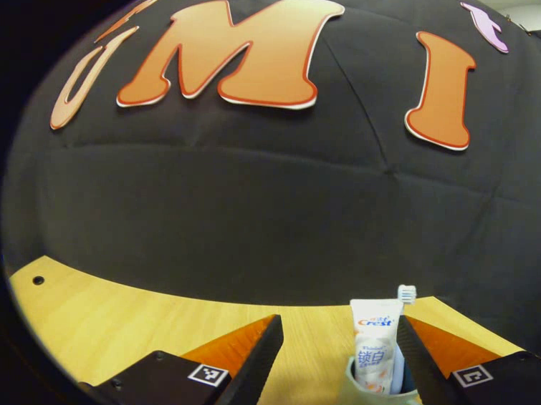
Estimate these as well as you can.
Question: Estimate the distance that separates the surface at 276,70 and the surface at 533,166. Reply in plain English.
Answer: Straight line: 76.6 centimeters.

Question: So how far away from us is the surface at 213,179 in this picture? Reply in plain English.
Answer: Maybe 38.1 centimeters.

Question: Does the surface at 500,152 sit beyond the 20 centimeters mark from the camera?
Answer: yes

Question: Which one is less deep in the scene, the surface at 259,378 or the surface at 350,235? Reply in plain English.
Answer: The surface at 259,378 is nearer.

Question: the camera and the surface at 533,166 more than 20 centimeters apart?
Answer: yes

